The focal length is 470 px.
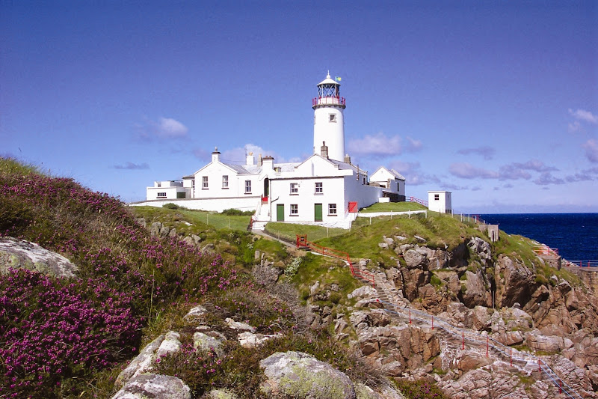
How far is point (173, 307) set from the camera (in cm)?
927

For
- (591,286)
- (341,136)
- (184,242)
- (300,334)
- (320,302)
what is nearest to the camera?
(300,334)

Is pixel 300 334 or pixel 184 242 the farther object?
pixel 184 242

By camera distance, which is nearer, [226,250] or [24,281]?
[24,281]

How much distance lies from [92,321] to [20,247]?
2.16 metres

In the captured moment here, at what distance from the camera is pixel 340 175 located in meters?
42.7

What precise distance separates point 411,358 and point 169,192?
3617cm

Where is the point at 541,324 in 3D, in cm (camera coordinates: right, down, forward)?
(1955, 1006, 3825)

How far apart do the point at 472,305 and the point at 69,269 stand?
102 ft

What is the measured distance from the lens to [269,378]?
7.30 meters

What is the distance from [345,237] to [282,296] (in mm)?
25139

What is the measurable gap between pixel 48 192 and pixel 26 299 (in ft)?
15.7

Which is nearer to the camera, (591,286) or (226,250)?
(226,250)

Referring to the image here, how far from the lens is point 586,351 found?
2956 centimetres

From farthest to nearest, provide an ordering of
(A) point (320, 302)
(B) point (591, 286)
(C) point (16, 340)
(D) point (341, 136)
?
(D) point (341, 136) → (B) point (591, 286) → (A) point (320, 302) → (C) point (16, 340)

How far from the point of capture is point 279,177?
44156 millimetres

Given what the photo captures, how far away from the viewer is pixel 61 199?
1190cm

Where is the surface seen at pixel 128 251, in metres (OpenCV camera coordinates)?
(-3.79, 1.17, 10.58)

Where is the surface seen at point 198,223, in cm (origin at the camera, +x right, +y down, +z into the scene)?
(-783, 186, 3697)

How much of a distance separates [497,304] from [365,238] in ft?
41.5

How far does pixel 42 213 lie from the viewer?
10.5 metres

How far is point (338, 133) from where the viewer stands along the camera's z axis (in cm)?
5819

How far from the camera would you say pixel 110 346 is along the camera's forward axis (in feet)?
26.7
